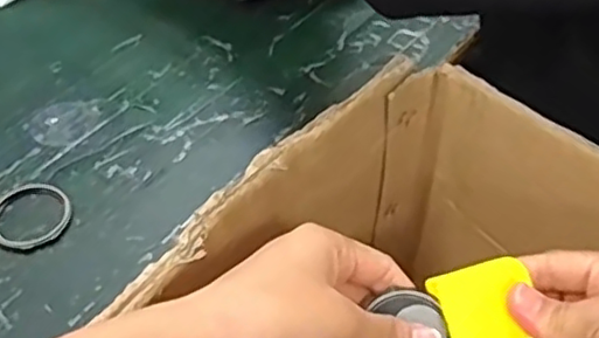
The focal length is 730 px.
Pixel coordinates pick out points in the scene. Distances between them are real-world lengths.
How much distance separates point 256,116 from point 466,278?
0.669ft

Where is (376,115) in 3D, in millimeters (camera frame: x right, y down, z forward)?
(42, -29, 402)

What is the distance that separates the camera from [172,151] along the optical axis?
461 millimetres

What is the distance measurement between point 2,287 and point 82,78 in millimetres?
172

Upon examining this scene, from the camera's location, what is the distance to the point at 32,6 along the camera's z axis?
1.895 ft

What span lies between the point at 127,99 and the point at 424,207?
21.2 cm

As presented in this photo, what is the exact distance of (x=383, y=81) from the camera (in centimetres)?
40.0

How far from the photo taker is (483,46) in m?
0.559

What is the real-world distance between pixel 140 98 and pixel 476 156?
224 millimetres

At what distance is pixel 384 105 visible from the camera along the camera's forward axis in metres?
0.403

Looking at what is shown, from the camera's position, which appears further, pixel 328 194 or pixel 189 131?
pixel 189 131

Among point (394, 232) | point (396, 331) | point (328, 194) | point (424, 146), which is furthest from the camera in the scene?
point (394, 232)

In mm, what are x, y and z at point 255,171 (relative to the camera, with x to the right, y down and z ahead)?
(-22, 1, 355)

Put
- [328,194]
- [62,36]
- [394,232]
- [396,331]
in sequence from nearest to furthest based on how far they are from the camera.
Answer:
1. [396,331]
2. [328,194]
3. [394,232]
4. [62,36]

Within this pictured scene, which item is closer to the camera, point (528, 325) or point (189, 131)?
point (528, 325)

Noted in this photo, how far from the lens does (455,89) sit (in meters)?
0.408

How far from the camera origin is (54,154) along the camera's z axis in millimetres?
459

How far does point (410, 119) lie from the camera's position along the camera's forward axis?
0.426m

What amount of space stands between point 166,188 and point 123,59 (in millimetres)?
130

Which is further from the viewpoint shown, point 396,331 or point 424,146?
point 424,146

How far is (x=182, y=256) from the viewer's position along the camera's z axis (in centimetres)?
32.7

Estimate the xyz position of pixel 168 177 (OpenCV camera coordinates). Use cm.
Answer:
(-8.0, 0.5, 44.7)

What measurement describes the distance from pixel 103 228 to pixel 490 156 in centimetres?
22.5
